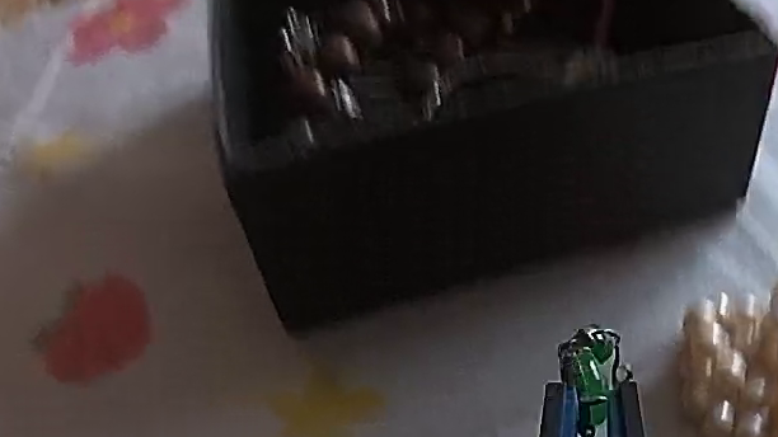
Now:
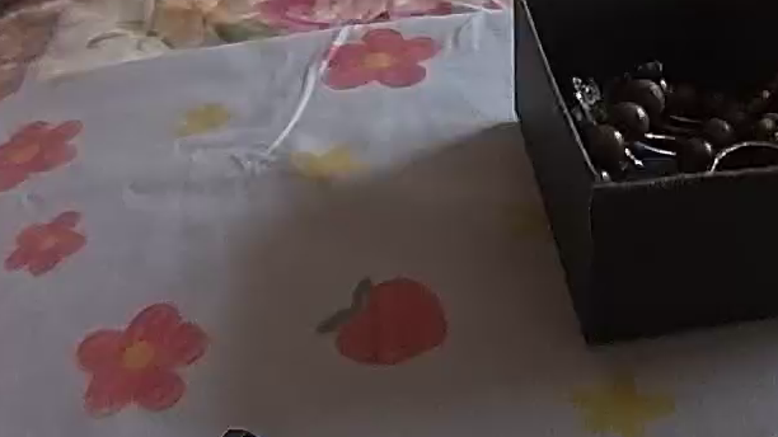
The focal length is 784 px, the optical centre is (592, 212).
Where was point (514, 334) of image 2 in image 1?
[216, 330]
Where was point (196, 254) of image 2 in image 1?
out of view
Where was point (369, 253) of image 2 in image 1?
[83, 251]
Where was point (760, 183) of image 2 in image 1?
[431, 128]
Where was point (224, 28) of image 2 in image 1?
out of view
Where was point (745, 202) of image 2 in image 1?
[418, 153]
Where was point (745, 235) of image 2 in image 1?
[433, 191]
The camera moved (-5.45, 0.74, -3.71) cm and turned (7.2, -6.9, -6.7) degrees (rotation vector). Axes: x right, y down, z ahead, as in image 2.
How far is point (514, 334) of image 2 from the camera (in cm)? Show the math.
In image 1: (216, 330)
Lens distortion: too large to triangulate
Depth by eye ≈ 22.3 cm
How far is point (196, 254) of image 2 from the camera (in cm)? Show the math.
In image 1: out of view, so can't triangulate
Depth by eye ≈ 24.0 cm
